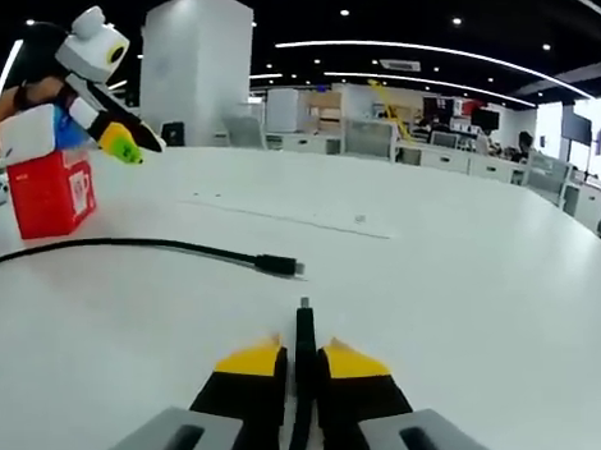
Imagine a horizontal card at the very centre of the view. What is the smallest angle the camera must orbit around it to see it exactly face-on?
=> 68 deg
